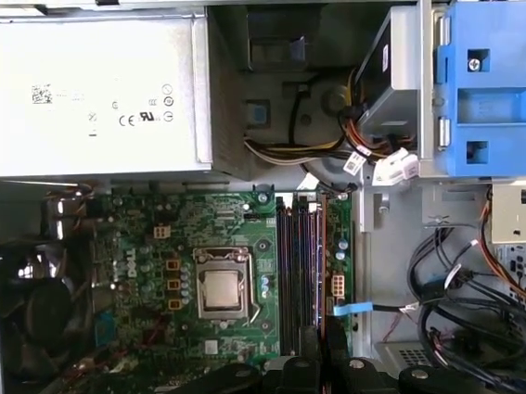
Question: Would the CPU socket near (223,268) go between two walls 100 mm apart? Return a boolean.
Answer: True

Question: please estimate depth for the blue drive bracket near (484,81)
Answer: 17.3 cm.

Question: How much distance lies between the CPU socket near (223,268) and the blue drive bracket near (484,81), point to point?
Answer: 24.7 cm.

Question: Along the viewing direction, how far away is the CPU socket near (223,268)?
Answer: 33.3 cm.

